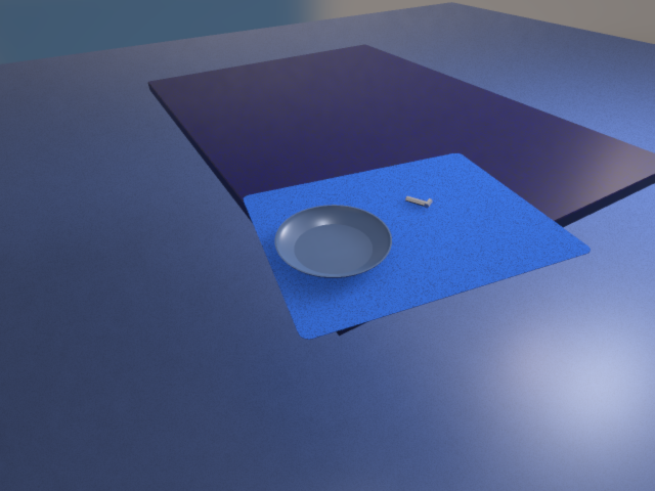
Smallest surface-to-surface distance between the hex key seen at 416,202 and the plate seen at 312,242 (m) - 0.095 meters
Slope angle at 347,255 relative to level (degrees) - 0°
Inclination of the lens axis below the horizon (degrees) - 39°
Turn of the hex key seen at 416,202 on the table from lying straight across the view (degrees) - 31°
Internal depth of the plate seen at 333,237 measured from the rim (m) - 0.020 meters
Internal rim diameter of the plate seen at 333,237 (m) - 0.169 meters
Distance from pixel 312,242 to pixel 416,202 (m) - 0.206 meters
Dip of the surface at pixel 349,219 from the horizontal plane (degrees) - 32°
